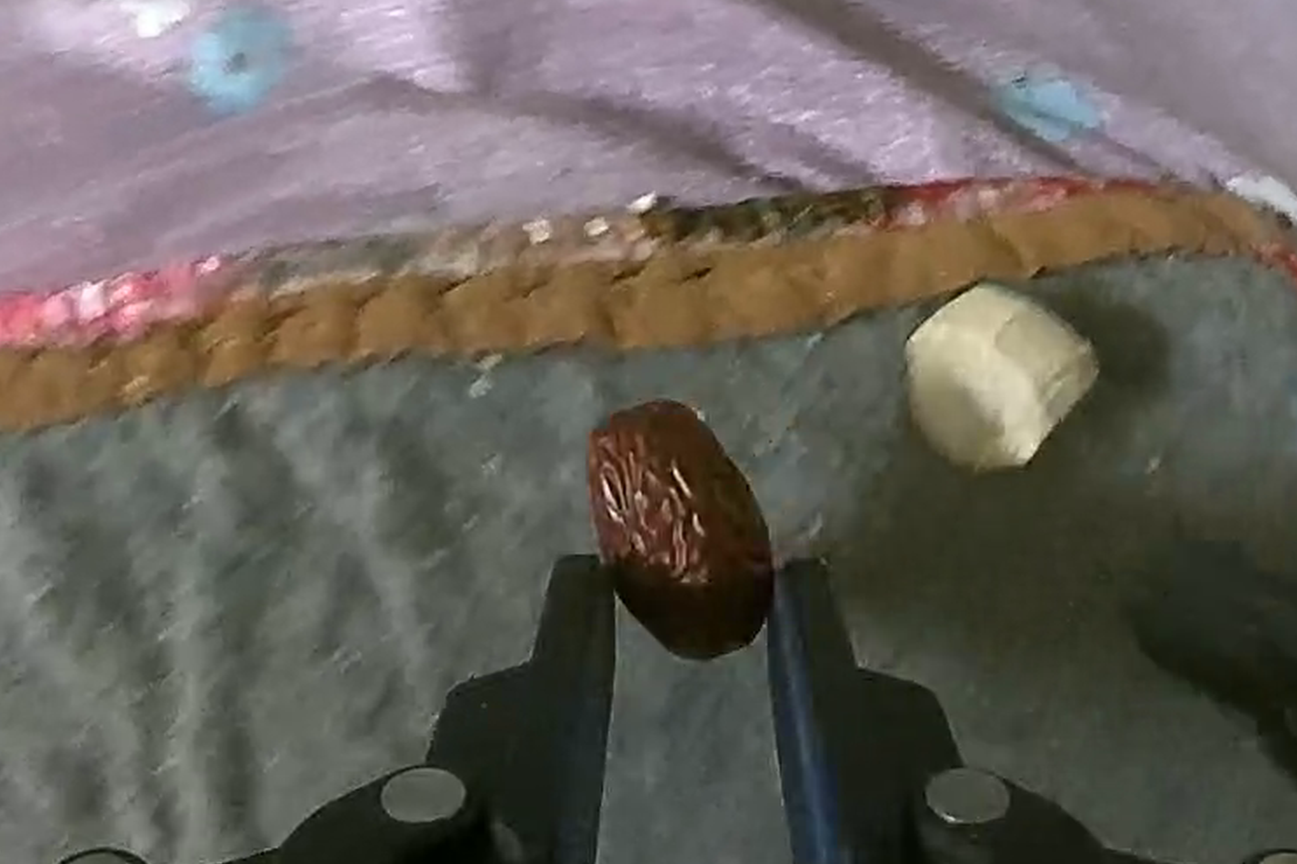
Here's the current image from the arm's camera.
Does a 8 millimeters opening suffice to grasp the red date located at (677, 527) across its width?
No.
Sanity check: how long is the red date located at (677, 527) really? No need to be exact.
It measures roughly 31 millimeters.
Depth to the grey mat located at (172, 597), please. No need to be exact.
It's 140 millimeters away.
